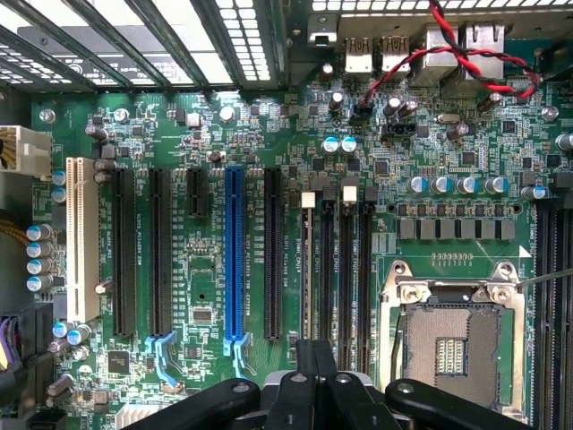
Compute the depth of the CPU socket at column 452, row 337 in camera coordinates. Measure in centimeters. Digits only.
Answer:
18.7
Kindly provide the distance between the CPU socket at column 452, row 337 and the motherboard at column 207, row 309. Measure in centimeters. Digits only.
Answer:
13.3
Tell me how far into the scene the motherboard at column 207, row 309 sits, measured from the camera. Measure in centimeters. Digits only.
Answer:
19.3
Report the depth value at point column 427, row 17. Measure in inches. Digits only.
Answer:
6.0
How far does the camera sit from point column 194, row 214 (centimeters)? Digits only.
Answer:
18.4
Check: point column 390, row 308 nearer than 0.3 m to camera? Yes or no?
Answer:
yes
